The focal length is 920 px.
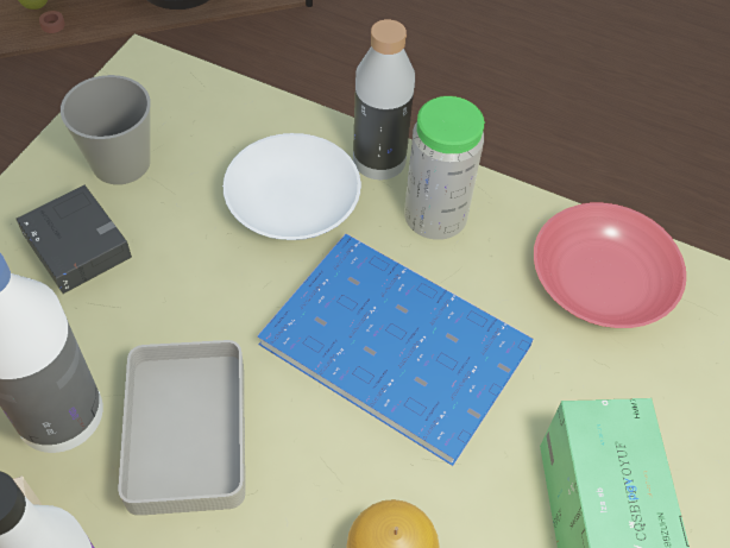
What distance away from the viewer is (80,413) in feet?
2.344

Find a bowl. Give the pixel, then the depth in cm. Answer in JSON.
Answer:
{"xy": [291, 187], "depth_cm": 89.6}

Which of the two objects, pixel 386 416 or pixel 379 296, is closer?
pixel 386 416

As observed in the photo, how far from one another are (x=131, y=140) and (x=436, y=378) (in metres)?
0.352

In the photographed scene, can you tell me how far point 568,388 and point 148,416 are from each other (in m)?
0.353

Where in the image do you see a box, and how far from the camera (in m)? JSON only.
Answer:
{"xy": [614, 503], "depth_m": 0.644}

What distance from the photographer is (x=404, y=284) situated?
82.4cm

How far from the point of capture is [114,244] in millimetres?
823

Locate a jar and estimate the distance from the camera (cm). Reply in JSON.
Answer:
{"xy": [444, 167], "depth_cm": 77.8}

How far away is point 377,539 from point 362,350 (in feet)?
0.600

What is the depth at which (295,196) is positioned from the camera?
88.9cm

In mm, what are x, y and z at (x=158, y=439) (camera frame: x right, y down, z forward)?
(-166, 133, 745)

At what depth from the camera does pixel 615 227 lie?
0.869 metres

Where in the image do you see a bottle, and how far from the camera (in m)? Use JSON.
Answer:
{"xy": [383, 104], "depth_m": 0.823}

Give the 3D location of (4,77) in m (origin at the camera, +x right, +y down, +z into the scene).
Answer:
(-0.775, -0.421, 1.976)

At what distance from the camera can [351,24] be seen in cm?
211.0

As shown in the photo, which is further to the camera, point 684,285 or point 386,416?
point 684,285

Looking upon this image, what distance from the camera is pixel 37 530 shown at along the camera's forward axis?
515 mm

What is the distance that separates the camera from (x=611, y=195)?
1.851 meters

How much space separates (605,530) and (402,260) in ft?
1.048
